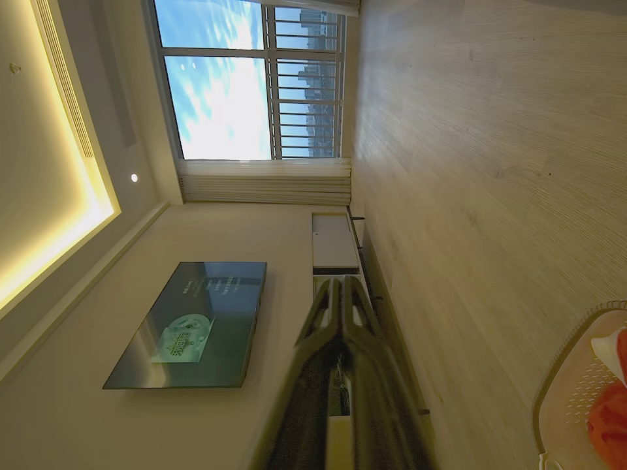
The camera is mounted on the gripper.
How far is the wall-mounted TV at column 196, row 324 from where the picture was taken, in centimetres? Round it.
213 cm
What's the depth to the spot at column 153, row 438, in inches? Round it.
63 in
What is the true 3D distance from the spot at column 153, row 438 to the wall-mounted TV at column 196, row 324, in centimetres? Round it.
67 cm
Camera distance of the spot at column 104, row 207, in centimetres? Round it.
325 cm
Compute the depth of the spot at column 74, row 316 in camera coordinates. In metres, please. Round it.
2.43 m
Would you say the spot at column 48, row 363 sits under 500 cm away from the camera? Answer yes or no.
Yes
